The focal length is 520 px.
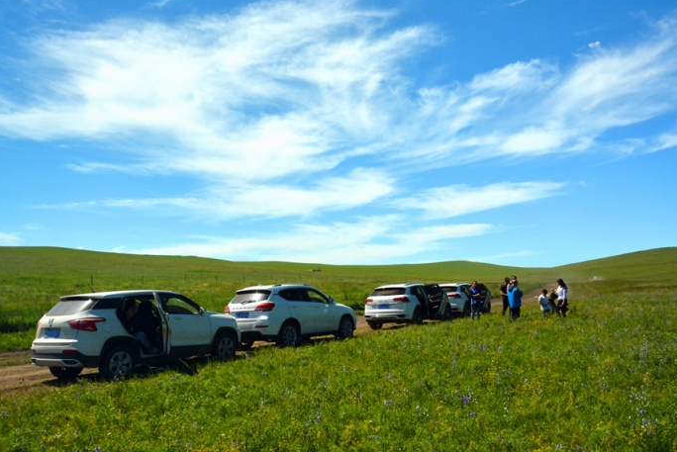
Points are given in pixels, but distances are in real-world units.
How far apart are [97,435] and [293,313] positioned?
31.2ft

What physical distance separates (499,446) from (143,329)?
9.01 m

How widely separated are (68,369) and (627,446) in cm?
1132

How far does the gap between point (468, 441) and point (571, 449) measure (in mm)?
1179

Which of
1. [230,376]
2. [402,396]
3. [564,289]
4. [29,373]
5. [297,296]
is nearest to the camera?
[402,396]

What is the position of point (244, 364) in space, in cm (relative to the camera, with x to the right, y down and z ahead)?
(-204, 304, 1138)

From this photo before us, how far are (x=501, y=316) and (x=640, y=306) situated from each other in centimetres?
633

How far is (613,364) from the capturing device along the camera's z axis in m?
9.76

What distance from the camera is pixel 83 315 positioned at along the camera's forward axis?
35.9 feet

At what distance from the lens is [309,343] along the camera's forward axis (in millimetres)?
16885

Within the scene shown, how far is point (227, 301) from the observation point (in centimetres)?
3115

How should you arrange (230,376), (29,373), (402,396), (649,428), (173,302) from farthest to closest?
(173,302), (29,373), (230,376), (402,396), (649,428)

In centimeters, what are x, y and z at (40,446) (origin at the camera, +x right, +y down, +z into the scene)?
(-349, 258, 613)

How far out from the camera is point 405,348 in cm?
1236

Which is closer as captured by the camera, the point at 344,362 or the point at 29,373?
the point at 344,362

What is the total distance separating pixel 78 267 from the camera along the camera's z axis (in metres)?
77.1

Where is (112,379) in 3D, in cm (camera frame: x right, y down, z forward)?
(-476, 324, 1100)

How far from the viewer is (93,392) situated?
354 inches

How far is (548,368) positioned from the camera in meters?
9.78

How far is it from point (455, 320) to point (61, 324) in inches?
586

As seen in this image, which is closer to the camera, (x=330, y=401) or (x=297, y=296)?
(x=330, y=401)

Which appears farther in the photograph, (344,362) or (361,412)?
(344,362)

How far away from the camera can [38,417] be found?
7457 mm
